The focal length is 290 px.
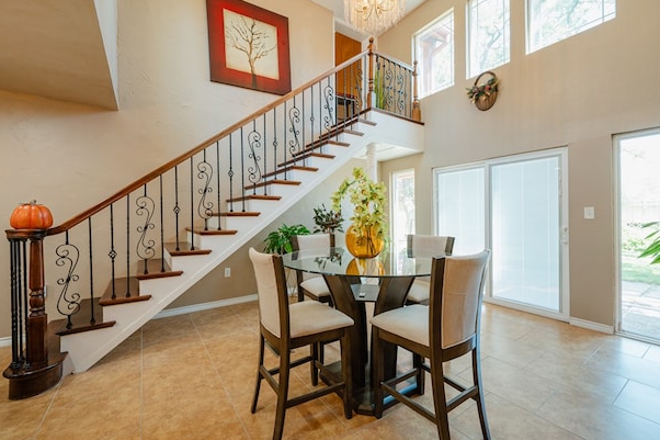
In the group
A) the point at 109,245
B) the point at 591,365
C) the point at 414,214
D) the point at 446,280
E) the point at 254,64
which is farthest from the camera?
the point at 414,214

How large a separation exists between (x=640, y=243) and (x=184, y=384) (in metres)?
4.33

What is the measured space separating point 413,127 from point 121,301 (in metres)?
4.48

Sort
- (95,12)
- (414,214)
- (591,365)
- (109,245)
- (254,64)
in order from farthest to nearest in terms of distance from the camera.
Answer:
(414,214) > (254,64) > (109,245) > (591,365) > (95,12)

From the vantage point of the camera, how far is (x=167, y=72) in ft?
11.7

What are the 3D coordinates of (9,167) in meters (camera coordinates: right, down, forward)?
(-3.18, -0.52, 2.79)

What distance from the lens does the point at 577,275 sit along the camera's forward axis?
3179 millimetres

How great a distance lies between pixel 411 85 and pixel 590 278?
3883mm

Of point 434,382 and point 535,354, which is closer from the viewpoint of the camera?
point 434,382

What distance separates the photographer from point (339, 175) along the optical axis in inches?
209

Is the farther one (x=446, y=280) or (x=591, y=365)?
(x=591, y=365)

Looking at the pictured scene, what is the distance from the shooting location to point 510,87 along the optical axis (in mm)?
3686

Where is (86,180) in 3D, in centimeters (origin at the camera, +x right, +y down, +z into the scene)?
(-269, -44, 311)

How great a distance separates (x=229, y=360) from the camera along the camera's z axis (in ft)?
8.30

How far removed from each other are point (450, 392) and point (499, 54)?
4181 millimetres

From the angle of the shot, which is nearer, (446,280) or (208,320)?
(446,280)

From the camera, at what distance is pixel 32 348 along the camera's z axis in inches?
82.5

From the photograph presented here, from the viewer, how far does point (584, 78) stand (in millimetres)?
3067

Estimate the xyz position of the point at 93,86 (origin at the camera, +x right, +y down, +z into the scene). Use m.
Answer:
(-2.26, -1.28, 2.69)

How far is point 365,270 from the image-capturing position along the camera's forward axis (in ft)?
6.06

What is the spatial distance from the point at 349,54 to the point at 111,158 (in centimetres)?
493

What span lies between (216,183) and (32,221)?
1.97 metres

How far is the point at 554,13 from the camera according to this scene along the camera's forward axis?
3.35 metres
